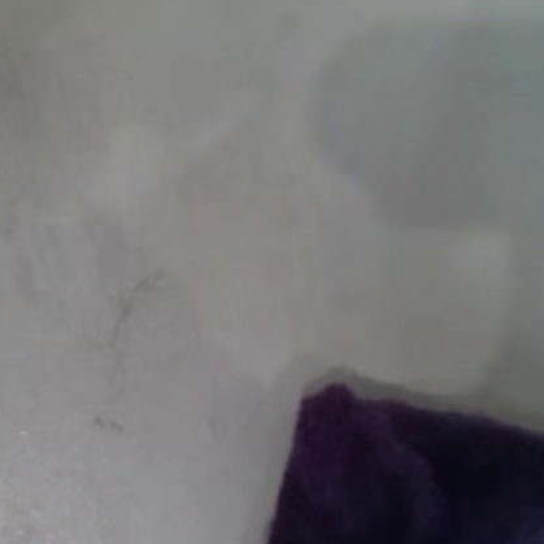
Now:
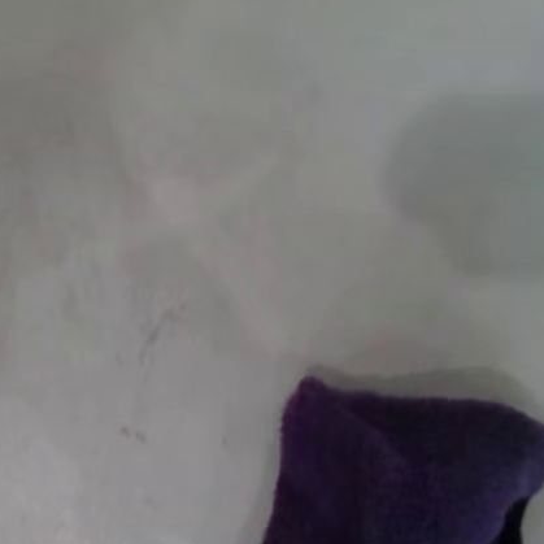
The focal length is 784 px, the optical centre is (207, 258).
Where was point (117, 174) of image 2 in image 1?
[72, 127]
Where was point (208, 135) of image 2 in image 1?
[175, 77]
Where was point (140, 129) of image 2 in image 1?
[96, 73]
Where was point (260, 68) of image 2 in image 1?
out of view
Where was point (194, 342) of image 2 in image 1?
[172, 316]
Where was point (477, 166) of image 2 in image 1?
[475, 101]
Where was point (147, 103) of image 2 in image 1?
[102, 42]
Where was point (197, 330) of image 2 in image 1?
[175, 302]
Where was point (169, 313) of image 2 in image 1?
[142, 285]
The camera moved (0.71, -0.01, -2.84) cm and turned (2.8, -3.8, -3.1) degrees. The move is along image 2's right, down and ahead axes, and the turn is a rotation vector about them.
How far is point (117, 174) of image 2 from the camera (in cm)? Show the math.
Match in image 1: (72, 127)
Lens distortion: small
Without the rotation = (72, 127) rotated by (-2.8, 3.8, 3.1) degrees = (132, 161)
Shift in x = 132 - 117 = 15 px
Pixels from centre = 132 - 207 = -75 px
Depth = (focal length · move right - pixels from centre · move ahead) / shift = (784 · 0.71 - (-75) · (-2.84)) / 15 = (556.64 - 213) / 15 = 343.64 / 15 = 22.9 cm
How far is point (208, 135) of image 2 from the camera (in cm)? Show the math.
Match in image 1: (175, 77)
Lens distortion: small
Without the rotation = (175, 77) rotated by (-2.8, 3.8, 3.1) degrees = (236, 117)
Shift in x = 236 - 208 = 28 px
Pixels from centre = 236 - 207 = 29 px
Depth = (focal length · move right - pixels from centre · move ahead) / shift = (784 · 0.71 - 29 · (-2.84)) / 28 = (556.64 - (-82.36)) / 28 = 639 / 28 = 22.8 cm
